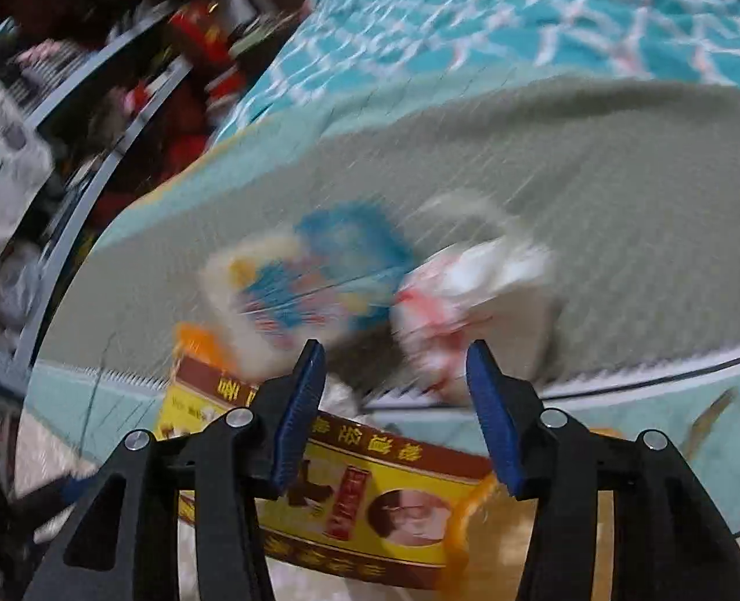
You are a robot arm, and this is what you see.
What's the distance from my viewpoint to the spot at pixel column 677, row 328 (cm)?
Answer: 12.3cm.
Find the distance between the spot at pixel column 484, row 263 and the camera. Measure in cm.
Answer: 13.5cm.
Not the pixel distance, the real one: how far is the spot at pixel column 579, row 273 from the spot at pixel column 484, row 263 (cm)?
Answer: 6.6cm.
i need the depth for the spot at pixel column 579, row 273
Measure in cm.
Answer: 16.0cm.
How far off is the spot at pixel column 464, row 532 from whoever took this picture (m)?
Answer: 0.099m.
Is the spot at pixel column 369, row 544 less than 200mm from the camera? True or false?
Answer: True.
